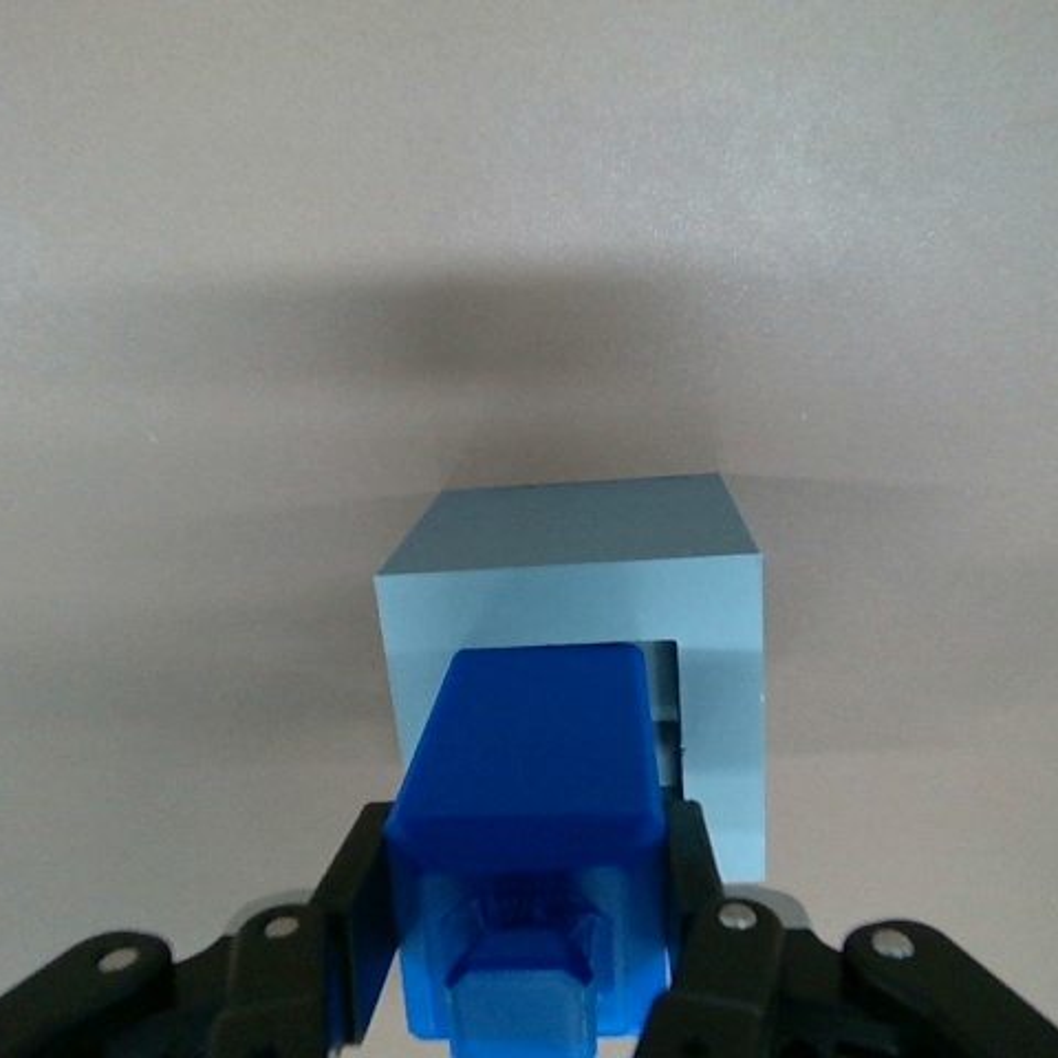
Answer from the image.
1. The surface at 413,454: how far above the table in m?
0.000
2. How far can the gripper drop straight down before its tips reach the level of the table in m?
0.129
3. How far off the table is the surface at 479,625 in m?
0.078
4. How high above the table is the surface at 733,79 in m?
0.000
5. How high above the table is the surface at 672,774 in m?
0.074
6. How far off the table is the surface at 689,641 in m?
0.078
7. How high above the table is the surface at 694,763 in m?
0.078
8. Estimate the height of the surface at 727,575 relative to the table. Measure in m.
0.078
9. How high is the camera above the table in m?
0.262
